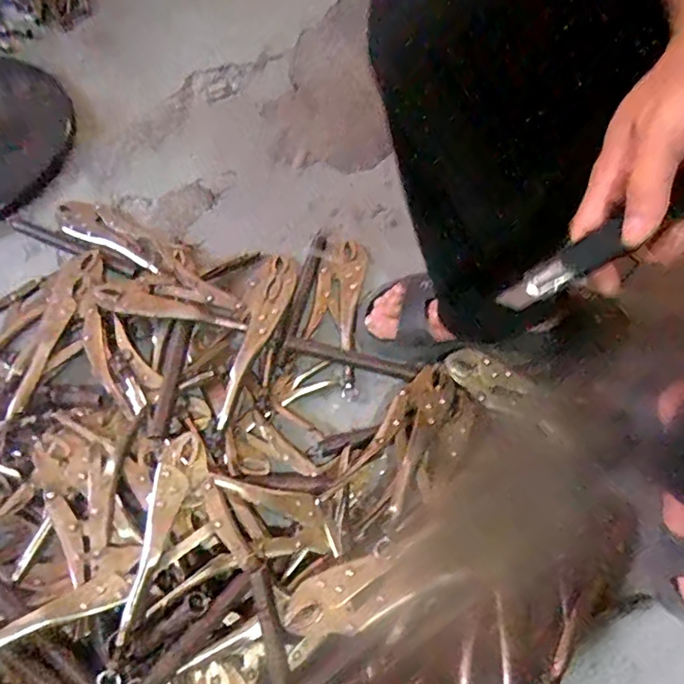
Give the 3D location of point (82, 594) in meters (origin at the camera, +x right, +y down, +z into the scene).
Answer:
(-0.253, 0.245, 0.520)

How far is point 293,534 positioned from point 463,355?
0.295 m

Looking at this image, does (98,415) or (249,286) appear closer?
(98,415)

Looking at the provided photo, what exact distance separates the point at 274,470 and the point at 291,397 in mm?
93

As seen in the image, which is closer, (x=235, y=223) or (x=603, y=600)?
(x=603, y=600)

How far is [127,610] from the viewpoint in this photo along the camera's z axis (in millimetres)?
515

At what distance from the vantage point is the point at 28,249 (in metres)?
0.767

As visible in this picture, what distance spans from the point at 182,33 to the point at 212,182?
50.6 cm

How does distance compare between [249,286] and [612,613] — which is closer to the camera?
[612,613]

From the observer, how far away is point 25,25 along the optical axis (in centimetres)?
95.7

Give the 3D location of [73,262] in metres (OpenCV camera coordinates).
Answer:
(-0.368, -0.109, 0.732)

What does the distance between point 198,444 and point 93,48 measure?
2.550 ft

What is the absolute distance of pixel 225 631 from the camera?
0.535 meters

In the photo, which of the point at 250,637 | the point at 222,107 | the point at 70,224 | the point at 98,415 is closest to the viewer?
the point at 250,637

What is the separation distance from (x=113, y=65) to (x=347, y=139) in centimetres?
46.2

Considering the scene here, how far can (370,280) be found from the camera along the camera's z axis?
0.732 m

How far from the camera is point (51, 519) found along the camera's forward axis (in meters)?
0.552

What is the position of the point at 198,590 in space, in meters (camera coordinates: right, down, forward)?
(-0.146, 0.252, 0.541)

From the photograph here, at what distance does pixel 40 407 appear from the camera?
632mm

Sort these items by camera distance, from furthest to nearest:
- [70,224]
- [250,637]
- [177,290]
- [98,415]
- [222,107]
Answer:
[222,107] > [70,224] > [177,290] > [98,415] > [250,637]

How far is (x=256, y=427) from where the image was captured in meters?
0.653

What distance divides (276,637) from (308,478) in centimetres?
16.4

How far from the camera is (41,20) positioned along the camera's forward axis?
97.9 cm
